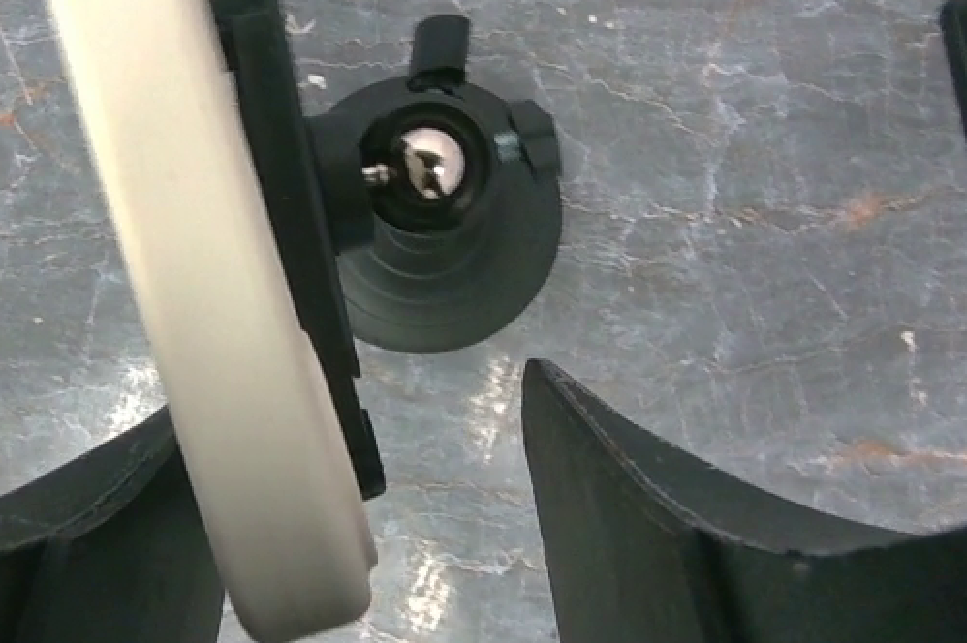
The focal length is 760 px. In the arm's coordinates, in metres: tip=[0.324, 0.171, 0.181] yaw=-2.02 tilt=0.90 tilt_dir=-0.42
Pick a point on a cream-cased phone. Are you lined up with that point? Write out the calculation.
Cream-cased phone: pixel (208, 250)
Spot straight below the gripper: (387, 376)
Offset right in the image ≈ -0.014 m
Offset up in the image ≈ 0.020 m
Image right, in the arm's axes = (cos(yaw), sin(yaw)) = (cos(-2.02), sin(-2.02)) = (-0.434, -0.901)
Image up, in the arm's axes = (-sin(yaw), cos(yaw)) = (0.901, -0.434)
Move = offset right * image right + offset up * image up = -0.014 * (-0.434, -0.901) + 0.020 * (0.901, -0.434) = (0.024, 0.004) m
Target = tip + move = (0.324, 0.171) + (0.024, 0.004) = (0.348, 0.175) m
Distance to move = sqrt(0.024^2 + 0.004^2) = 0.024 m
Lined up (within 0.02 m)? 0.024 >= 0.02, so no
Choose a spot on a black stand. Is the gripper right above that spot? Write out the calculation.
Black stand: pixel (450, 260)
Spot straight below the gripper: (387, 376)
Offset right in the image ≈ 0.019 m
Offset up in the image ≈ 0.030 m
Image right, in the arm's axes = (cos(yaw), sin(yaw)) = (cos(-2.02), sin(-2.02)) = (-0.434, -0.901)
Image up, in the arm's axes = (-sin(yaw), cos(yaw)) = (0.901, -0.434)
Move = offset right * image right + offset up * image up = 0.019 * (-0.434, -0.901) + 0.030 * (0.901, -0.434) = (0.019, -0.030) m
Target = tip + move = (0.324, 0.171) + (0.019, -0.030) = (0.343, 0.141) m
Distance to move = sqrt(0.019^2 + (-0.030)^2) = 0.036 m
Lined up (within 0.02 m)? 0.036 >= 0.02, so no
